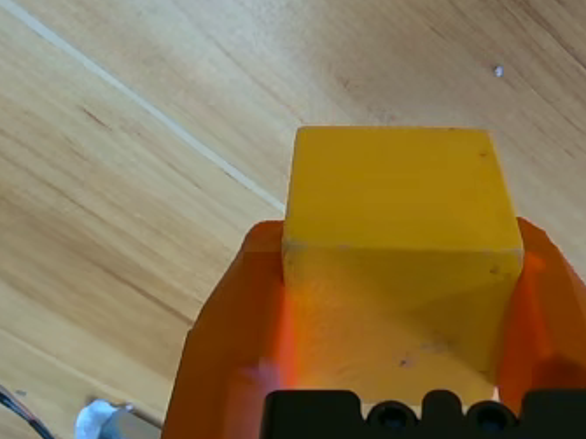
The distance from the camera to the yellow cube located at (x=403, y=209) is 12.5 centimeters.
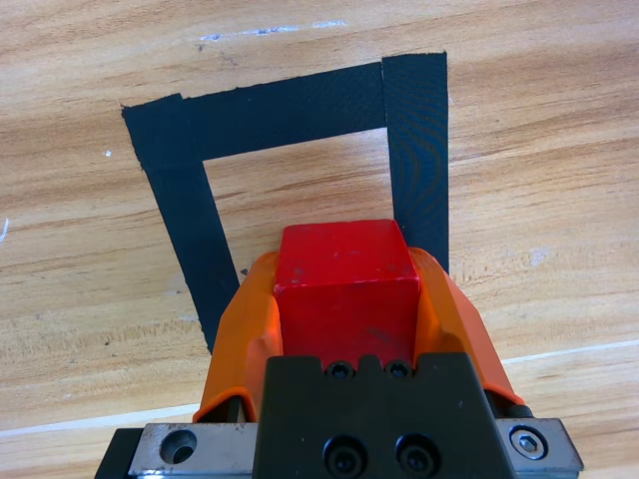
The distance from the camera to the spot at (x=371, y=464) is 6.0 centimeters.
